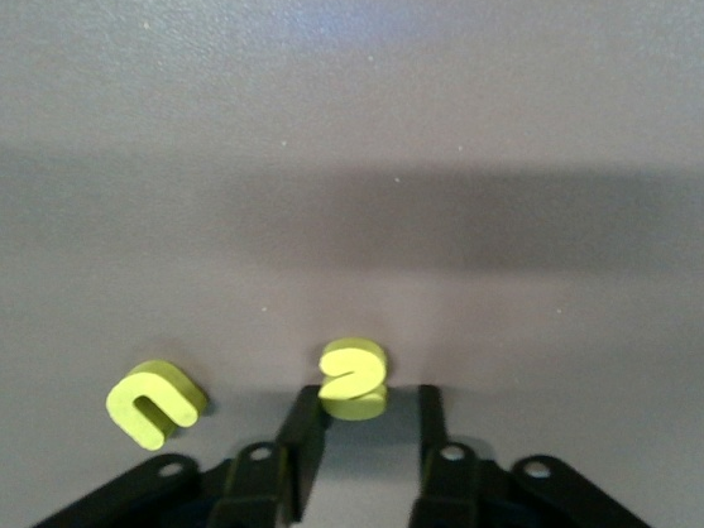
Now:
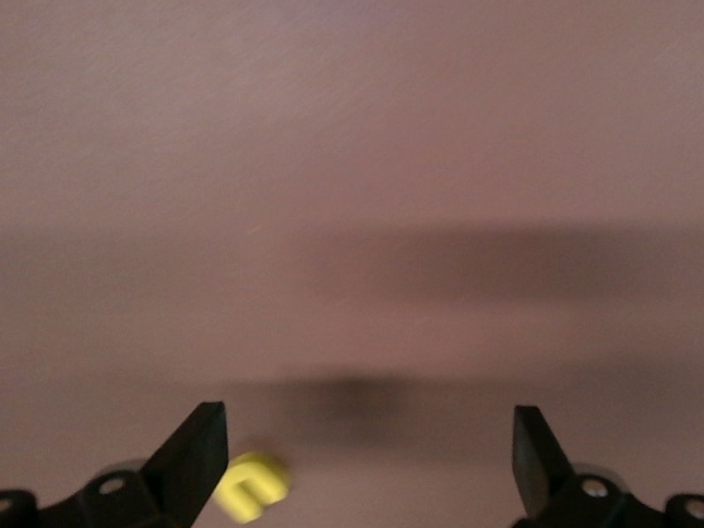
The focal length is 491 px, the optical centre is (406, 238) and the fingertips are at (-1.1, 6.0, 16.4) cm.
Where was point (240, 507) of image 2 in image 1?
[134, 431]
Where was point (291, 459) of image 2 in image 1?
[203, 373]
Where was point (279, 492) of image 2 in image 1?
[186, 414]
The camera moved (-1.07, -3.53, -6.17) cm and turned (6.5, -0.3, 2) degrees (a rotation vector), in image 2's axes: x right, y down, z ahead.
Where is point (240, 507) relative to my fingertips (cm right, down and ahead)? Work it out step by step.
Match in image 1: (134, 431)
Lens distortion: small
Without the rotation = (134, 431) rotated by (-6.5, 0.3, -2) degrees = (131, 508)
Parallax in x = 131 - 240 = -109 px
Pixels from centre = 131 - 406 = -275 px
Depth = (focal length * move right - pixels from centre * move ahead) / parallax = (491 * (-1.07) - (-275) * (-6.17)) / (-109) = (-525.37 - 1696.75) / (-109) = -2222.12 / (-109) = 20.4 cm
Right of the camera: about -7.0 cm
Down from the camera: about 11.3 cm
From the fingertips = (right, down, depth) - fingertips = (-7.0, 11.3, 20.4) - (-1.1, 6.0, 16.4) = (-5.9, 5.3, 4.0) cm
Is that point where the fingertips would close? no
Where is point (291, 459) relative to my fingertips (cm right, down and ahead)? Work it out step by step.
Match in image 1: (203, 373)
Lens distortion: small
Without the rotation = (203, 373) rotated by (-6.5, 0.3, -2) degrees = (204, 442)
Parallax in x = 204 - 291 = -87 px
Pixels from centre = 204 - 406 = -202 px
Depth = (focal length * move right - pixels from centre * move ahead) / parallax = (491 * (-1.07) - (-202) * (-6.17)) / (-87) = (-525.37 - 1246.34) / (-87) = -1771.71 / (-87) = 20.4 cm
Right of the camera = (x - centre x) * depth / focal length = (291 - 406) * 20.4 / 491 = -4.8 cm
Down from the camera = (y - centre y) * depth / focal length = (459 - 238) * 20.4 / 491 = 9.2 cm
From the fingertips = (right, down, depth) - fingertips = (-4.8, 9.2, 20.4) - (-1.1, 6.0, 16.4) = (-3.7, 3.2, 4.0) cm
Is that point where the fingertips would close? no
